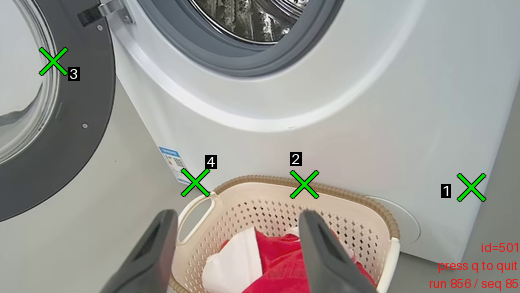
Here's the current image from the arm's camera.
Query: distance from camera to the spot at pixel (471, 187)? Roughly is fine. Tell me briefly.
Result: Depth: 331 millimetres.
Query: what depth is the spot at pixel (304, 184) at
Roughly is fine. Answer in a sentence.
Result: The camera is 456 millimetres from the spot at pixel (304, 184).
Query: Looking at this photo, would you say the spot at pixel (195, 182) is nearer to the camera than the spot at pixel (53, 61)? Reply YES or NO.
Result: NO
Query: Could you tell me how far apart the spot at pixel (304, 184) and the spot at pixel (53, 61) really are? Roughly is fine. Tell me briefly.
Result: Around 386 millimetres, point to point.
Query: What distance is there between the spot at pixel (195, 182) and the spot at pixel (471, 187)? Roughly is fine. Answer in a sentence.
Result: It's about 497 millimetres.
